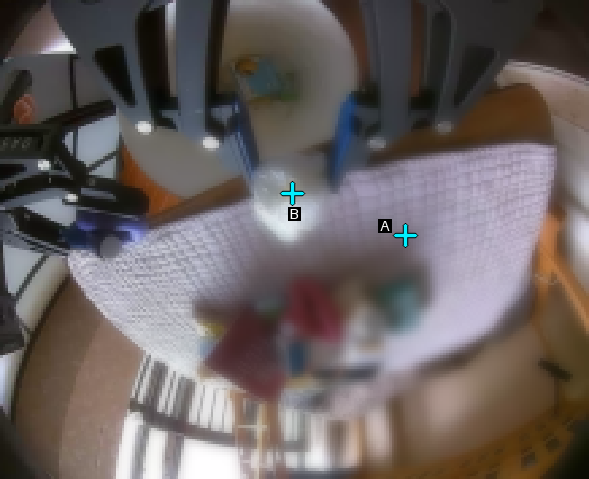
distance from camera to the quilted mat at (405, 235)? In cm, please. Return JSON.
{"result_cm": 17.6}

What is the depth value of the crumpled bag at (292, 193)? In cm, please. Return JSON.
{"result_cm": 10.1}

